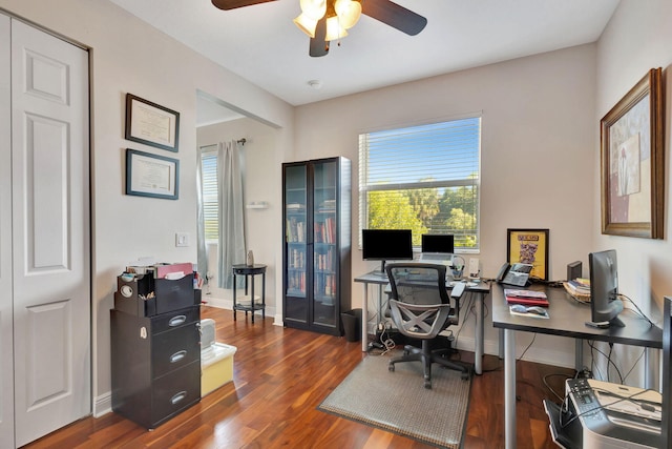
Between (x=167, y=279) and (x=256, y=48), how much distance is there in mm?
2016

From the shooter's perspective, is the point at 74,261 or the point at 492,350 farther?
the point at 492,350

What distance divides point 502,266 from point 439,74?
6.52ft

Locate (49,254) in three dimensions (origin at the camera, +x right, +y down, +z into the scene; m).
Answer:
(-1.72, 0.18, 1.84)

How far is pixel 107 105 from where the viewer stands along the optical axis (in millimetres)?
2057

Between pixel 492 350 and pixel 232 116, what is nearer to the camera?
pixel 492 350

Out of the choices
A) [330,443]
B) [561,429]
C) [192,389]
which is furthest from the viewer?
[192,389]

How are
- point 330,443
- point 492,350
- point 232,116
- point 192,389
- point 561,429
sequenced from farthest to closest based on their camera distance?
1. point 232,116
2. point 492,350
3. point 192,389
4. point 330,443
5. point 561,429

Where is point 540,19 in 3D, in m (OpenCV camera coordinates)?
(1.49, -1.50, 2.24)

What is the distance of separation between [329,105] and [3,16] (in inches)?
107

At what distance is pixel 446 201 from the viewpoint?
3.15 meters

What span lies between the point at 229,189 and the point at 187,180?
1.75 meters

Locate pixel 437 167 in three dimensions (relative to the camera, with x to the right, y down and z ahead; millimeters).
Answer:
(1060, -593, 3197)

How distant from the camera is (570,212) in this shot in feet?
8.64

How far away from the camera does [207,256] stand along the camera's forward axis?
4688 mm

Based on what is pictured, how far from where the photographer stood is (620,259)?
199 cm

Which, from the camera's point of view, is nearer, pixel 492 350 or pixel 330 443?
pixel 330 443

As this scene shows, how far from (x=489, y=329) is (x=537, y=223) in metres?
1.09

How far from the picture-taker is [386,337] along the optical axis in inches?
125

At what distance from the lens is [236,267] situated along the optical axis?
3.91m

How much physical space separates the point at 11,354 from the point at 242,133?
338 centimetres

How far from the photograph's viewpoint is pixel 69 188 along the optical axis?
1912 millimetres

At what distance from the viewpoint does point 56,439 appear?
1.79 m
